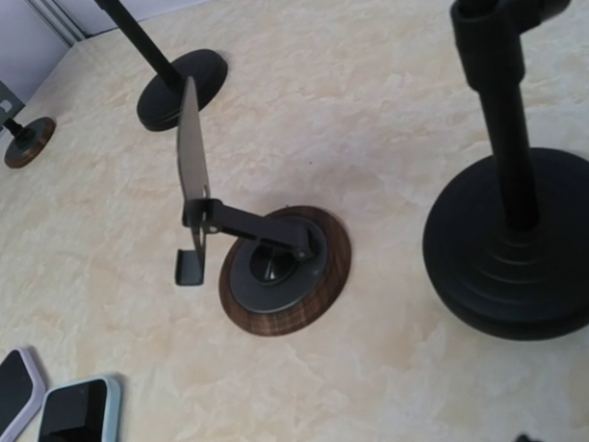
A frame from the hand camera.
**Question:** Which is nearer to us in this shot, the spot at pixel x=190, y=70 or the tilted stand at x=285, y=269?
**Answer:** the tilted stand at x=285, y=269

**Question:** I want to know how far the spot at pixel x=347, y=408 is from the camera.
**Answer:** 25 cm

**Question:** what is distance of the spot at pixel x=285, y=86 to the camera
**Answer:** 44 cm

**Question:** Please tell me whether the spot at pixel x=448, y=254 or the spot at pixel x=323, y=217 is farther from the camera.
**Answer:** the spot at pixel x=323, y=217

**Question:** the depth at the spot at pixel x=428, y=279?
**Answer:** 27 cm

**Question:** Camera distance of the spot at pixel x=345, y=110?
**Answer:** 38 cm

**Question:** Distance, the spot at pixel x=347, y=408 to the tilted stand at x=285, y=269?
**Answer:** 9 cm

